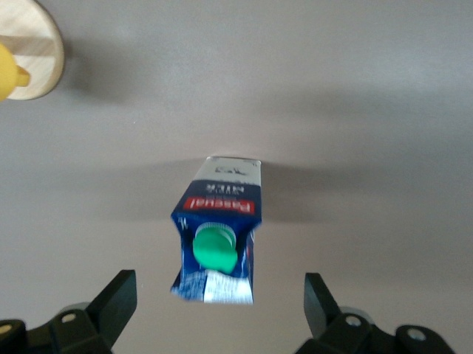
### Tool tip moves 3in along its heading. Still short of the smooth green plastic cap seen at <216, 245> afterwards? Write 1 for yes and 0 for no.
0

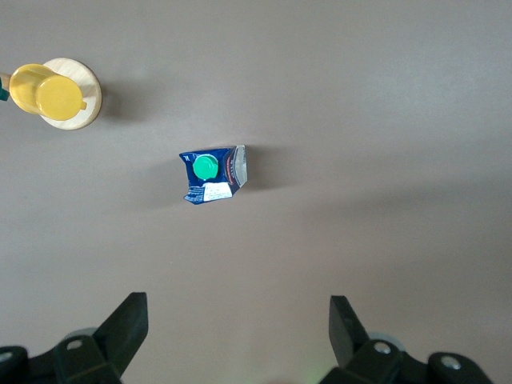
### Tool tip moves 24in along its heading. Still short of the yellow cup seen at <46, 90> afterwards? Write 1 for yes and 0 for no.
0

